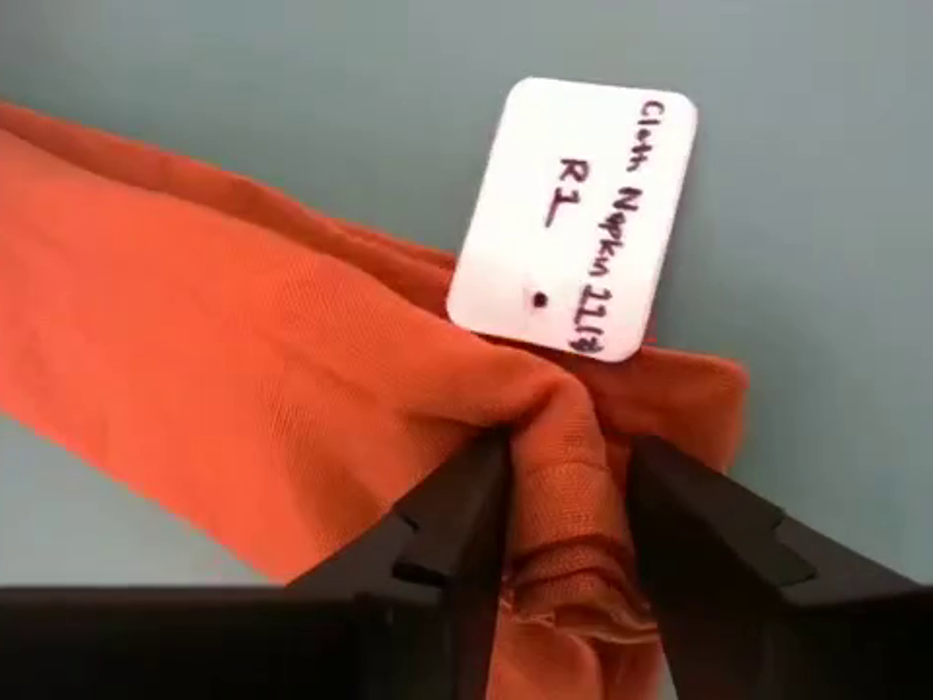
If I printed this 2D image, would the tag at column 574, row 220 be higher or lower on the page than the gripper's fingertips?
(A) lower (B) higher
B
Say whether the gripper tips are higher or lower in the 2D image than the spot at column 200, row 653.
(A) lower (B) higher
B
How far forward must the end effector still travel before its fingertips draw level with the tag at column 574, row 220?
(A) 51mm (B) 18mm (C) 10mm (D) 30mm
D
